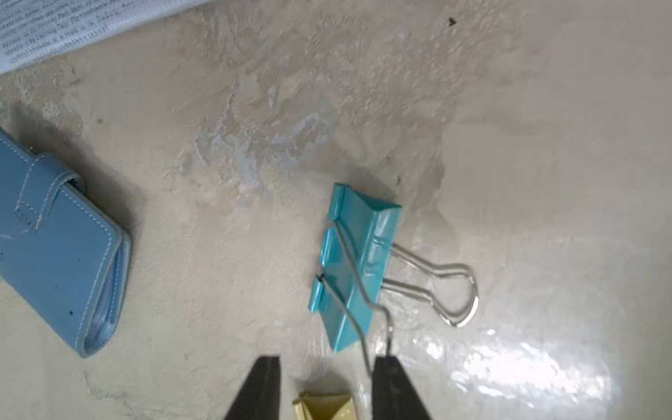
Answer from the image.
Measure how far pixel 198,154 and pixel 24,337 are from each other.
(a) 187.1 cm
(b) 39.2 cm
(c) 85.7 cm
(d) 18.0 cm
d
Q: distance between pixel 410,173 and pixel 280,172?
(a) 3.3 cm
(b) 5.1 cm
b
I need to know which of pixel 150,35 and pixel 410,173 is farther from the camera.
(a) pixel 150,35
(b) pixel 410,173
a
Which sits closer to the camera, pixel 198,154 or pixel 299,14, in this frame?
(a) pixel 198,154
(b) pixel 299,14
b
Which one is closer to the lens, pixel 24,337 or pixel 287,83, in this image?
(a) pixel 287,83
(b) pixel 24,337
a
Depth of pixel 280,172 from the viewer?
(a) 7.2 cm
(b) 15.4 cm
(c) 32.7 cm
(d) 3.4 cm
b
How much is the distance from pixel 287,83 to pixel 150,35?
(a) 27.9 cm
(b) 6.8 cm
(c) 13.8 cm
b
